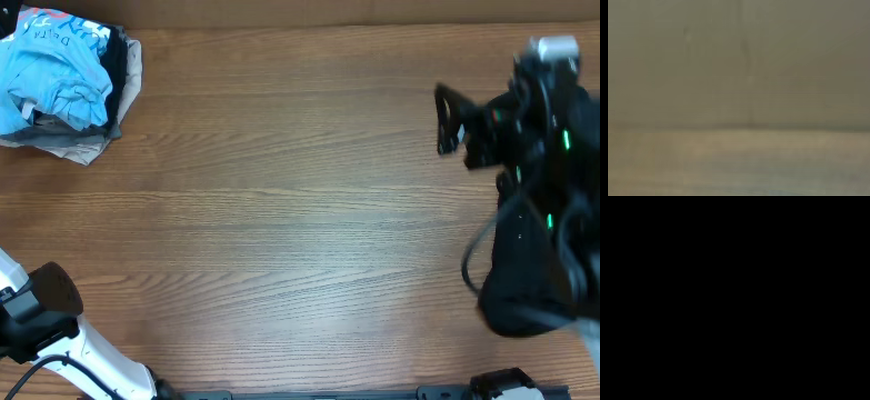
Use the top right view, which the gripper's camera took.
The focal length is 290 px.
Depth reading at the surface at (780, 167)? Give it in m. ~0.575m
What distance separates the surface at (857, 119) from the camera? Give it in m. ~0.624m
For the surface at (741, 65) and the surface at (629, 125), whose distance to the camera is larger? the surface at (629, 125)
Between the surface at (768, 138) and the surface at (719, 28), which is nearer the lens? the surface at (719, 28)
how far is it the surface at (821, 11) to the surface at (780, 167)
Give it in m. ~0.294m
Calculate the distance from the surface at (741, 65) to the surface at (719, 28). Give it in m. ~0.085m
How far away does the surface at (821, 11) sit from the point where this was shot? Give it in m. ~0.478m
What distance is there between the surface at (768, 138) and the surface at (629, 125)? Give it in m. ~0.353m
